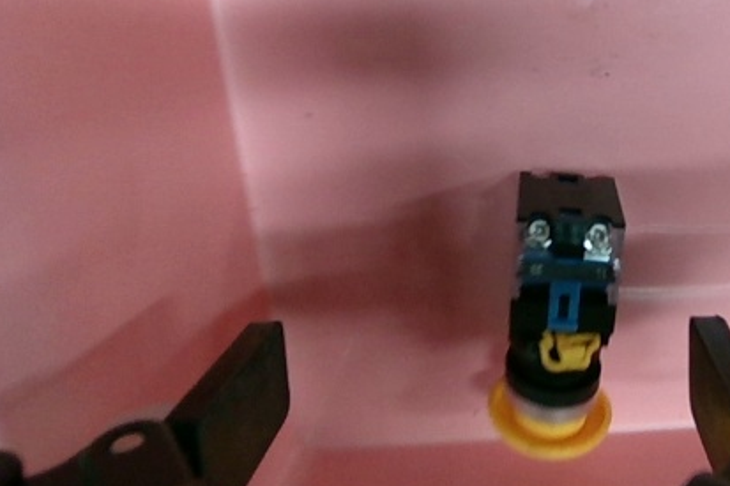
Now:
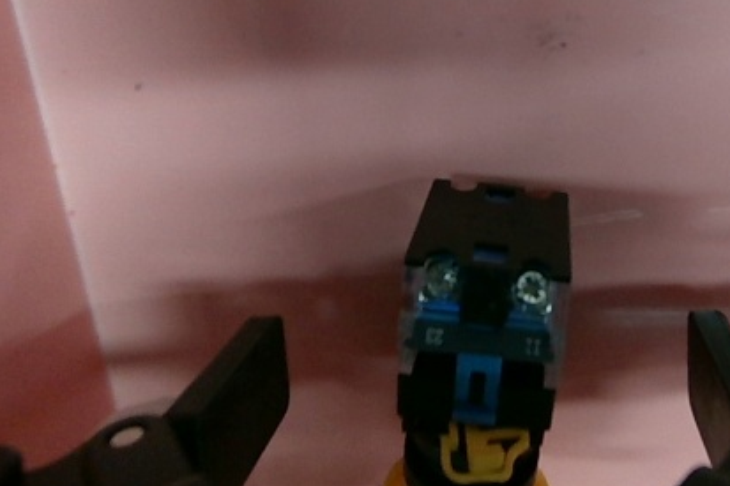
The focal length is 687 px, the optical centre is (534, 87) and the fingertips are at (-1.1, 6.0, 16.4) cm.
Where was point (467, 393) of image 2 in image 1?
[557, 310]
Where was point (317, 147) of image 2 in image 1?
[435, 153]
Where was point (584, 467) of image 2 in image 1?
[631, 385]
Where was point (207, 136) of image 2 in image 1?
[357, 147]
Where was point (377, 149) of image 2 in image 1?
[478, 152]
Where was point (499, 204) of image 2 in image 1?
[568, 185]
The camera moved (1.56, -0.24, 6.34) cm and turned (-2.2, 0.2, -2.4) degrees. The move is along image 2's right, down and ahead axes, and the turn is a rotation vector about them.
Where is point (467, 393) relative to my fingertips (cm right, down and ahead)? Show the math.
Same point in image 1: (557, 310)
Lens distortion: small
With the camera's turn undone = (557, 310) rotated by (2.2, -0.2, 2.4) degrees = (546, 282)
Parallax in y = 282 - 393 = -111 px
Pixels from centre = 282 - 87 = 195 px
Depth = (focal length · move down - pixels from centre · move ahead) / parallax = (687 · (-0.24) - 195 · 6.34) / (-111) = (-164.88 - 1236.3) / (-111) = -1401.18 / (-111) = 12.6 cm
Right of the camera = (x - centre x) · depth / focal length = (467 - 534) · 12.6 / 687 = -1.2 cm
Down from the camera = (y - centre y) · depth / focal length = (393 - 87) · 12.6 / 687 = 5.6 cm
Offset = (right, down, depth) - fingertips = (-1.2, 5.6, 12.6) - (-1.1, 6.0, 16.4) = (-0.1, -0.4, -3.8) cm
Between the fingers? maybe
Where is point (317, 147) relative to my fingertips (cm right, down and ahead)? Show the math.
Same point in image 1: (435, 153)
Lens distortion: small
With the camera's turn undone = (435, 153) rotated by (2.2, -0.2, 2.4) degrees = (431, 122)
Parallax in x = 431 - 317 = 114 px
Pixels from centre = 431 - 534 = -103 px
Depth = (focal length · move right - pixels from centre · move ahead) / parallax = (687 · 1.56 - (-103) · 6.34) / 114 = (1071.72 - (-653.02)) / 114 = 1724.74 / 114 = 15.1 cm
Right of the camera = (x - centre x) · depth / focal length = (317 - 534) · 15.1 / 687 = -4.8 cm
Down from the camera = (y - centre y) · depth / focal length = (147 - 87) · 15.1 / 687 = 1.3 cm
Offset = (right, down, depth) - fingertips = (-4.8, 1.3, 15.1) - (-1.1, 6.0, 16.4) = (-3.7, -4.7, -1.3) cm
Between the fingers? no
